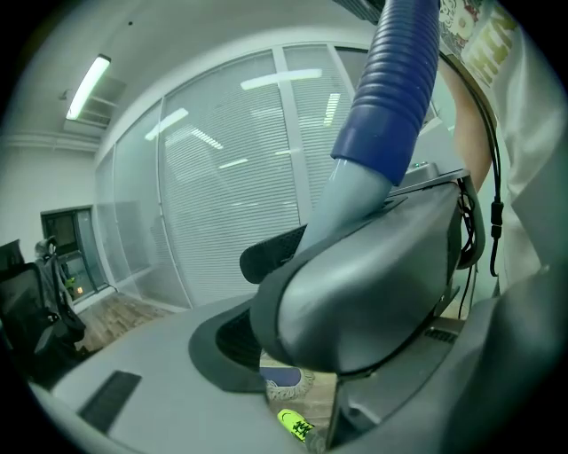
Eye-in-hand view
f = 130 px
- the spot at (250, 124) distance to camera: 777 mm
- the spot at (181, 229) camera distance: 963 mm
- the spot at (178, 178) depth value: 887 mm
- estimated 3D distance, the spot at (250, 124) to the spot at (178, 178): 721 mm
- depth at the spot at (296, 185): 812 mm
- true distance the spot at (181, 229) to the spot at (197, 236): 184 mm
